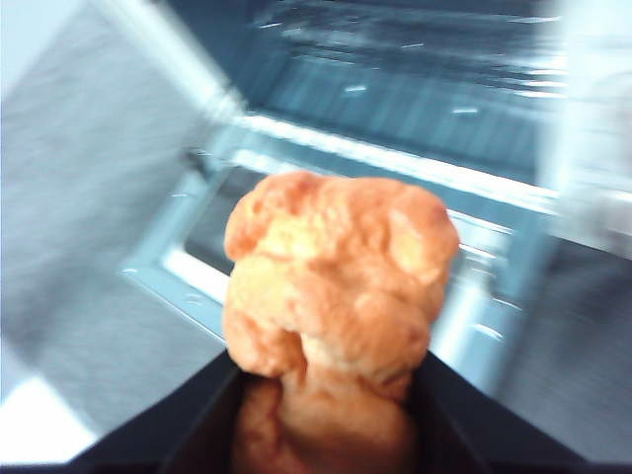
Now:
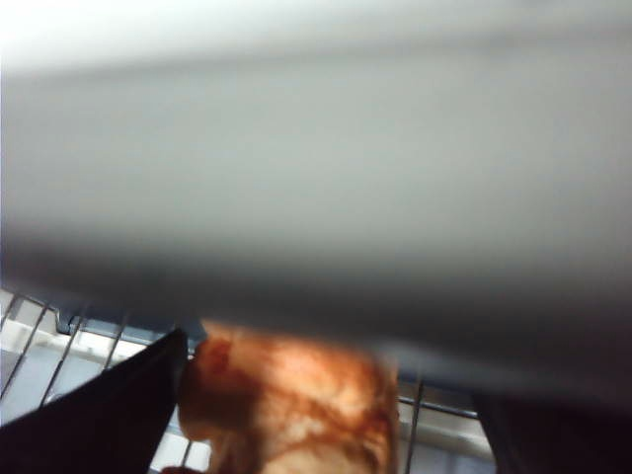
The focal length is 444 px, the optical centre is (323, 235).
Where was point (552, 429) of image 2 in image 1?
on the gripper
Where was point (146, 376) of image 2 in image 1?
on the gripper
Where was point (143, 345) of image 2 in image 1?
[298, 126]
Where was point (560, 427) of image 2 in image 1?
on the gripper
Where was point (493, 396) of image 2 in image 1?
on the gripper
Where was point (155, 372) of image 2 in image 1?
on the gripper
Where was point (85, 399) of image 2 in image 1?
on the gripper
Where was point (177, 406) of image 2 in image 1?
on the gripper
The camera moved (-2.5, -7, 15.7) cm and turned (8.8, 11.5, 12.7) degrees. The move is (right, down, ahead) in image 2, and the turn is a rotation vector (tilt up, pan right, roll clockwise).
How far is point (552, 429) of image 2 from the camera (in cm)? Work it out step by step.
In image 1: it moves with the camera, so can't triangulate
Estimated depth ≈ 8.1 cm
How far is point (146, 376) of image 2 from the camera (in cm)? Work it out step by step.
In image 1: it moves with the camera, so can't triangulate
Estimated depth ≈ 9.8 cm
